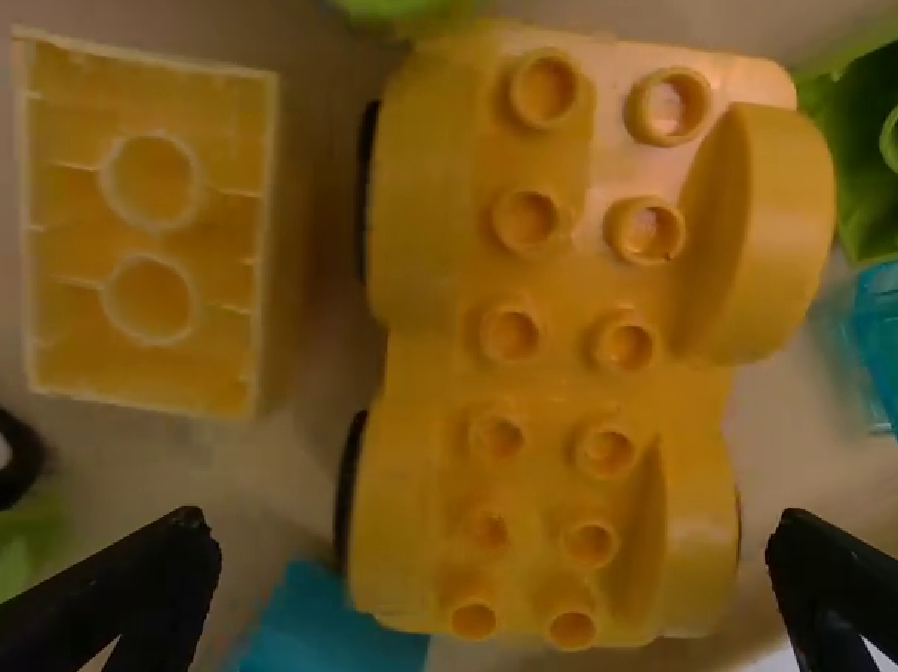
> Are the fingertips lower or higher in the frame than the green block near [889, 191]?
The fingertips are lower in the frame.
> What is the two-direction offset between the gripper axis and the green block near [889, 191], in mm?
The gripper should go 63mm right and 53mm up.
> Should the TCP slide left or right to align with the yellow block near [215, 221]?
left
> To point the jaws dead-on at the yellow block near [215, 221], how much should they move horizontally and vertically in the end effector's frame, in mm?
Move the gripper 37mm left and 52mm up.
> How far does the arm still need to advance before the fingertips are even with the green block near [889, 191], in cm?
Estimated 2.1cm.
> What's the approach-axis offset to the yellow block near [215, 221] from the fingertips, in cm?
0.6cm more.
